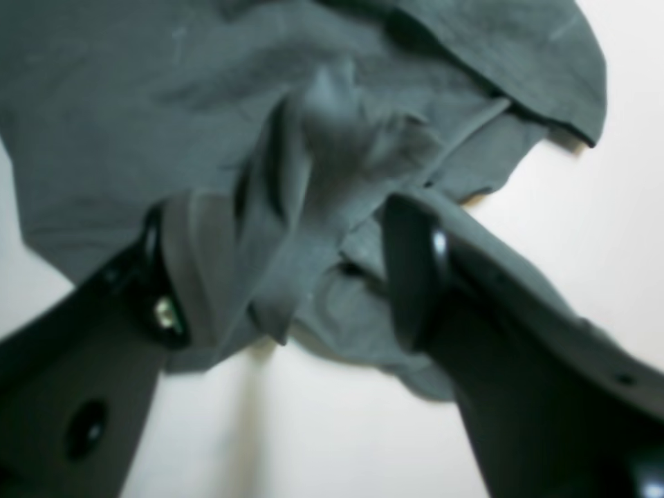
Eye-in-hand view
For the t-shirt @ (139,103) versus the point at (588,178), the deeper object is the point at (588,178).
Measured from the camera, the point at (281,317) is 214 millimetres away.
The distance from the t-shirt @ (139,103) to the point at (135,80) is 14 millimetres.
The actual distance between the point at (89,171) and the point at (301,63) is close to 143 millimetres.
